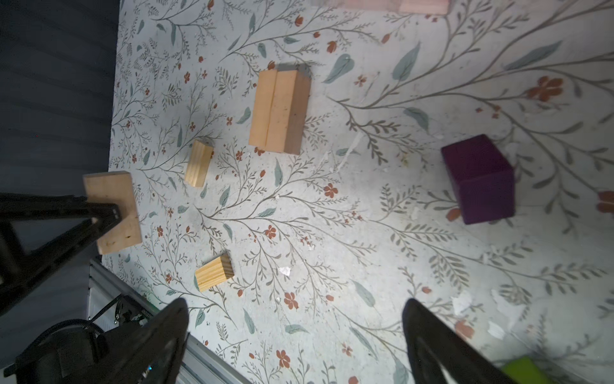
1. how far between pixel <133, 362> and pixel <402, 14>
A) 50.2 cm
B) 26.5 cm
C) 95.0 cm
B
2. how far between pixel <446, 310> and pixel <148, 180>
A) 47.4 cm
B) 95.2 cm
A
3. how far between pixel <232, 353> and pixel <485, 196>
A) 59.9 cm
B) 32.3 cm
B
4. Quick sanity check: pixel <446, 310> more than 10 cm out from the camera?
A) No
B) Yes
B
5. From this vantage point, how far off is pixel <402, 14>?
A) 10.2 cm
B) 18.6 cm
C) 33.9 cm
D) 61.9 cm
B
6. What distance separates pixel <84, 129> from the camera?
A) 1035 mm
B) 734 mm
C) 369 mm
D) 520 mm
D
